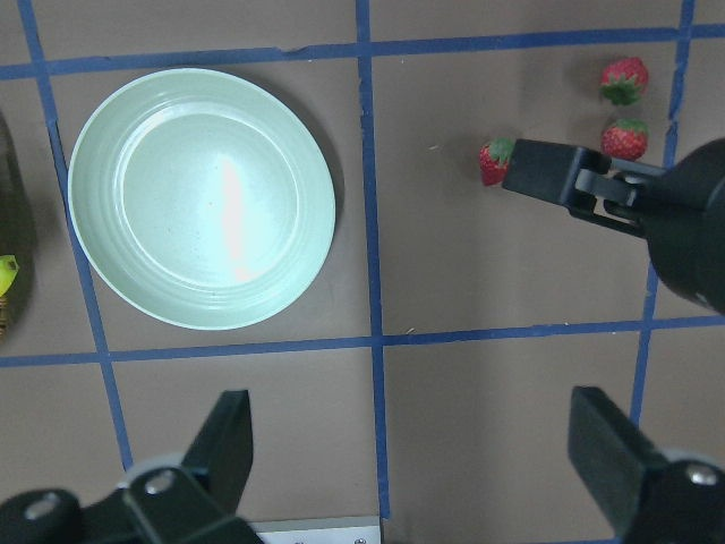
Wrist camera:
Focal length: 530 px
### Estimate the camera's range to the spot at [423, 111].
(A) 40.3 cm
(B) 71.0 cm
A

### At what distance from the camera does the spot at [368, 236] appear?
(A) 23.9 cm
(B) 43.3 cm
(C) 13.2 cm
B

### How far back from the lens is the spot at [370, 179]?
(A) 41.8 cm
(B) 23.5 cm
A

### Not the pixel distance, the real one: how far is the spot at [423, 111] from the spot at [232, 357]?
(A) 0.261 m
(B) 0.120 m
A

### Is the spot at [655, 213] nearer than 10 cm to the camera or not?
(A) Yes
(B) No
B

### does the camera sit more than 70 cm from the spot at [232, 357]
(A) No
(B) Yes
A

